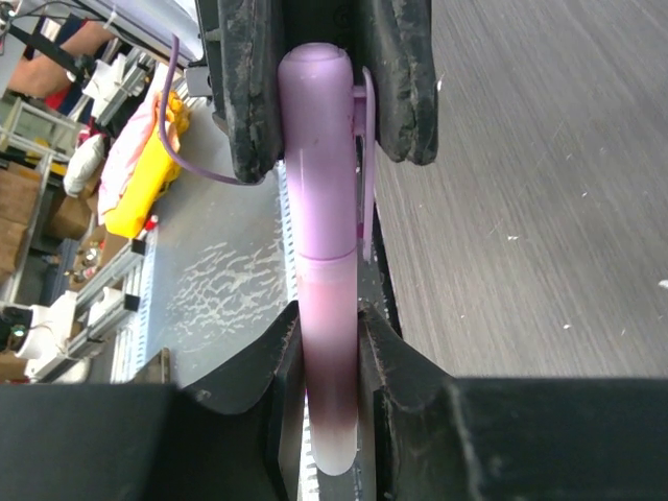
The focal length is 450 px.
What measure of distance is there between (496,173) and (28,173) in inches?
160.13

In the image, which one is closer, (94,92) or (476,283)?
(476,283)

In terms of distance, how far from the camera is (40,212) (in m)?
3.522

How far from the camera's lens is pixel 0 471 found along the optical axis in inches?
1.19

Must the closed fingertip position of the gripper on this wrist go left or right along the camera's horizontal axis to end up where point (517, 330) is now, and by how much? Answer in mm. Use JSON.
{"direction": "right", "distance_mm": 132}

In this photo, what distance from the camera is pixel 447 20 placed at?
18.55 inches

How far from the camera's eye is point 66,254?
11.407ft

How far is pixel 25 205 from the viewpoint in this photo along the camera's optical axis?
3451mm

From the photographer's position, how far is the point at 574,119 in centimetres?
33.8

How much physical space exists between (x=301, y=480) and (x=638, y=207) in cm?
34.9

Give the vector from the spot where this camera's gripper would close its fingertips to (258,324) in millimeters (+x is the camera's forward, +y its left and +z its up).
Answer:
(380, 87, -66)

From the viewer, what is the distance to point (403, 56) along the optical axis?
7.6 cm

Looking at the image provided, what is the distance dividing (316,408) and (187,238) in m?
0.663

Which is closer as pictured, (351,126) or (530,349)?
(351,126)

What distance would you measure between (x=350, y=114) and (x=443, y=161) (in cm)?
34.3

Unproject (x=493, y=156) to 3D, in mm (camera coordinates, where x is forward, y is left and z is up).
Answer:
(379, -134, 80)

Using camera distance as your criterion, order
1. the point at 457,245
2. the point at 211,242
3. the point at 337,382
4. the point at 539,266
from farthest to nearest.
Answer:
the point at 211,242, the point at 457,245, the point at 539,266, the point at 337,382

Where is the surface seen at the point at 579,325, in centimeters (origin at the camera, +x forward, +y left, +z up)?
(29.0, -16.0, -4.9)

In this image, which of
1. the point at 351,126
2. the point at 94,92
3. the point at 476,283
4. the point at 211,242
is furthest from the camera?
the point at 94,92

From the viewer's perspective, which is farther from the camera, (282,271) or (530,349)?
(282,271)

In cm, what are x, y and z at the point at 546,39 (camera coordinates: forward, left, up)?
(37.8, -17.9, 17.8)

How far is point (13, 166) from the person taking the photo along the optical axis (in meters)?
3.524

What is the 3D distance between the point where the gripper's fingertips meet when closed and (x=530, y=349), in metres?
0.214

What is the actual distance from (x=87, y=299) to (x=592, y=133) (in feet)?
3.118

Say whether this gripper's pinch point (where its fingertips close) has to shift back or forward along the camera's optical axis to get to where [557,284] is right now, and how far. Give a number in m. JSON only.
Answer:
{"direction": "forward", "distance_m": 0.159}

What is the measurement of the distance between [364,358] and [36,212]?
13.472 ft

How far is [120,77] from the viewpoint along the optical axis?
1.304 meters
